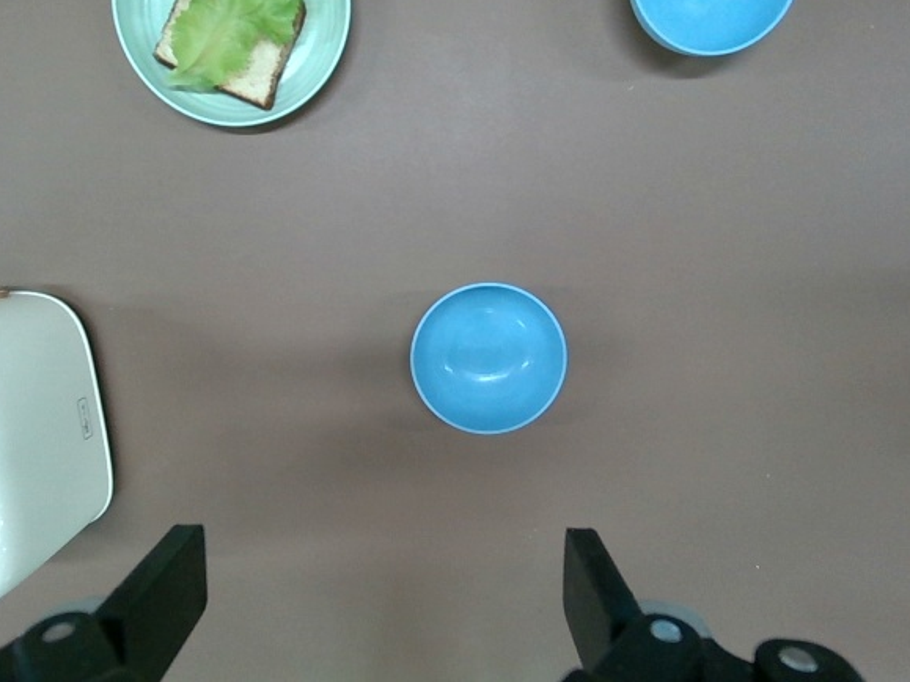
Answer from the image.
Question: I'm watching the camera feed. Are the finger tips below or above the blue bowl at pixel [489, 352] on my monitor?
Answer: below

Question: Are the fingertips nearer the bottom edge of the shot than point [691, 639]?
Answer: nope

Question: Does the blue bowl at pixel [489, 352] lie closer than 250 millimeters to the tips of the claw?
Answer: nope

